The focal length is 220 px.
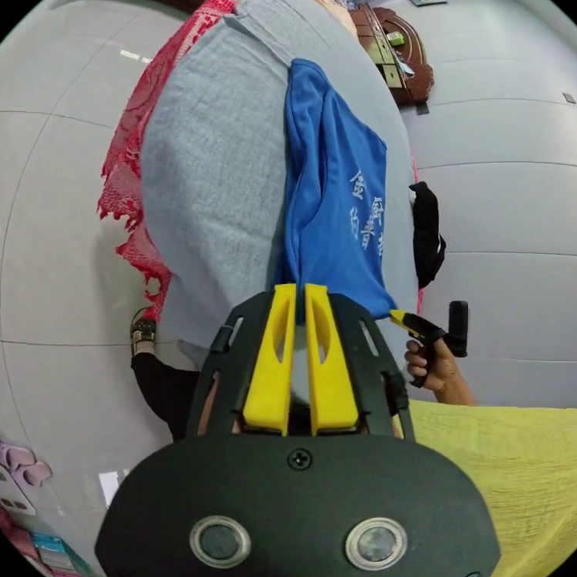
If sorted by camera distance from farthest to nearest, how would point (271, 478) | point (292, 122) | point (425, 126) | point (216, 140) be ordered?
1. point (425, 126)
2. point (292, 122)
3. point (216, 140)
4. point (271, 478)

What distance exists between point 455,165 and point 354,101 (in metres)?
1.113

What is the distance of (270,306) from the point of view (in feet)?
0.344

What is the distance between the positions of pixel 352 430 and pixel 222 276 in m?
0.142

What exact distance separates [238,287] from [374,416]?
14.5cm

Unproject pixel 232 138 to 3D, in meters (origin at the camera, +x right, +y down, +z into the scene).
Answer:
(-0.052, -0.135, 0.164)

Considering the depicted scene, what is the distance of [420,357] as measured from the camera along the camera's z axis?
327 millimetres

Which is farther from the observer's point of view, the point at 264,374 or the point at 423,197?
the point at 423,197

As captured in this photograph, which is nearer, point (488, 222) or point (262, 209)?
point (262, 209)

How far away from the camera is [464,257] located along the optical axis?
93.8 cm

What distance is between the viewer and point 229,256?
0.560 feet

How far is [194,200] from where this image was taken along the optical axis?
146mm

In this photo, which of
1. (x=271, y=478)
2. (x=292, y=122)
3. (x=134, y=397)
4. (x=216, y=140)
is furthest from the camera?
(x=134, y=397)

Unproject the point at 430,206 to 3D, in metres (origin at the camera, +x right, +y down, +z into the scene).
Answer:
(0.582, -0.339, 0.728)

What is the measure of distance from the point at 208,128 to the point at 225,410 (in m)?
0.198

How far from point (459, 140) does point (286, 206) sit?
158.0 centimetres

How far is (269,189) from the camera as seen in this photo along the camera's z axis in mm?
200

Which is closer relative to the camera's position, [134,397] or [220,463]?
[220,463]

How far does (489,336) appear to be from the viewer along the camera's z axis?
0.808m

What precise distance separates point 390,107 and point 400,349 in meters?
0.995

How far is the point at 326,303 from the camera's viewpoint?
0.107m

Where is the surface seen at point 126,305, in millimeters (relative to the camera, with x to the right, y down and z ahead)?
(-628, 65, 701)

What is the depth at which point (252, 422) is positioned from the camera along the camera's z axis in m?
0.060
